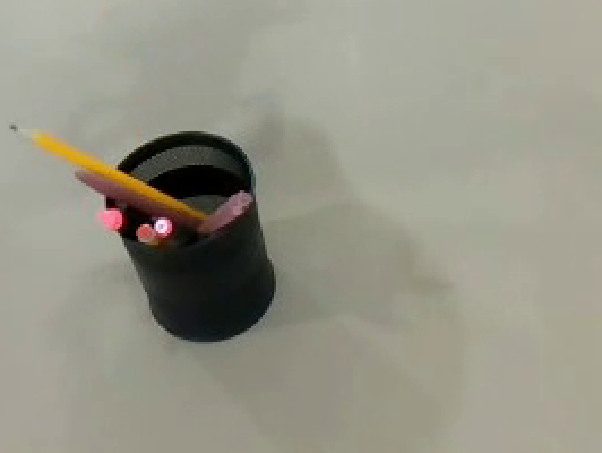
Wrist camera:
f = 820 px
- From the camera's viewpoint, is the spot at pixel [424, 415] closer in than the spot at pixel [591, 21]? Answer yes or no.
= yes
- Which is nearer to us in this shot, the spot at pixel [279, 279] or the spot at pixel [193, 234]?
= spot at pixel [193, 234]
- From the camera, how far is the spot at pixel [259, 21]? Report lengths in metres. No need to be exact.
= 0.68
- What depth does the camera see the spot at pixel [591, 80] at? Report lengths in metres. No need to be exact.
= 0.61
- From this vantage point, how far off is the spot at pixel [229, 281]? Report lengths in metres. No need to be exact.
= 0.46
